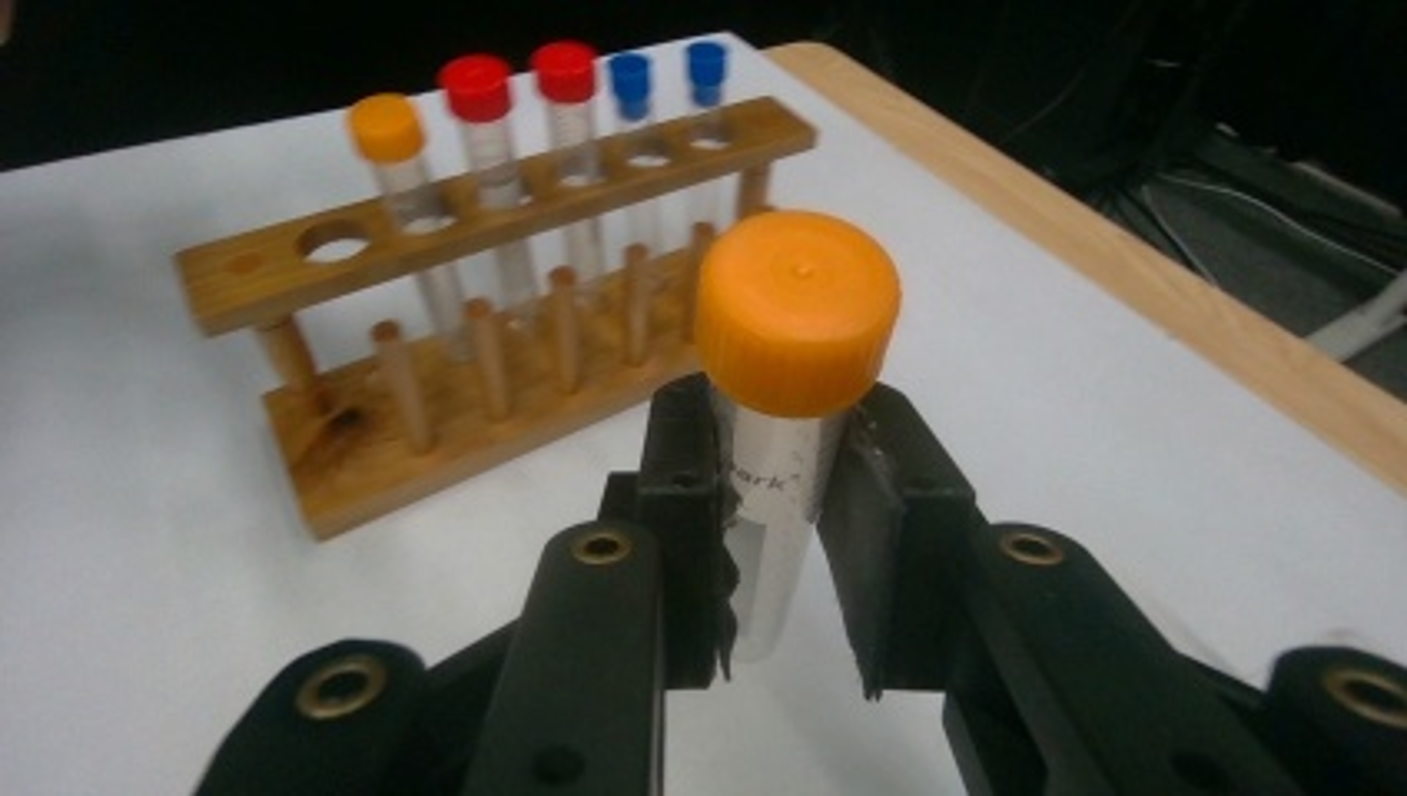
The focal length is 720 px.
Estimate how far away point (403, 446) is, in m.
0.268
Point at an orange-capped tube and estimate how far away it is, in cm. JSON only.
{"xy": [798, 276], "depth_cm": 6.0}
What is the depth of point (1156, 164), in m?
1.458
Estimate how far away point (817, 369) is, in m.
0.059
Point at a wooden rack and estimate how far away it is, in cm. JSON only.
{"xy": [403, 422], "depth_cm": 25.5}
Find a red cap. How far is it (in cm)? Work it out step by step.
Pixel: (565, 58)
Edges: (535, 71), (592, 71)
Apparent size = 592 − 535 = 57 px
Actual size ≈ 1.8 cm
Depth = focal length × actual size ÷ apparent size = 720 × 1.8 ÷ 57 = 22.7 cm
